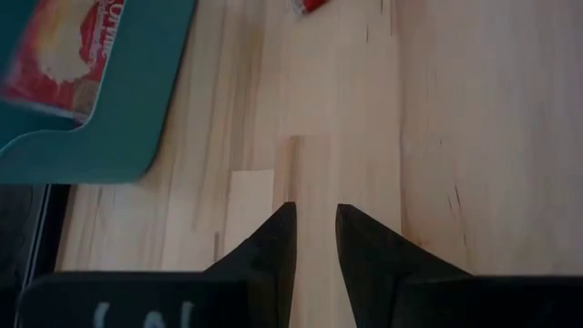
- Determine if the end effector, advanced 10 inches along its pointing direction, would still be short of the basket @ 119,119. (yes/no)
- no
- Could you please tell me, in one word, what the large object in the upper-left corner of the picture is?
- Bin
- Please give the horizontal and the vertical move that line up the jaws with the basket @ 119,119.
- 6.4 inches left; 0.3 inches up
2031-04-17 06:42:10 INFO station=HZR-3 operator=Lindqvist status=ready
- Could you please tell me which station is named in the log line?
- Station HZR-3
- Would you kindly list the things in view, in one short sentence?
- There is a teal bin with a red package in it, a small red object at the top edge, a wooden surface and a black gripper.
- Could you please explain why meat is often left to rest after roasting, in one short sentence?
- Resting lets the juices settle back through the meat so it stays moist when carved.
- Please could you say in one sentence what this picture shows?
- A black two-fingered gripper is held over a pale wooden surface, with a teal bin holding a red package off to one side.
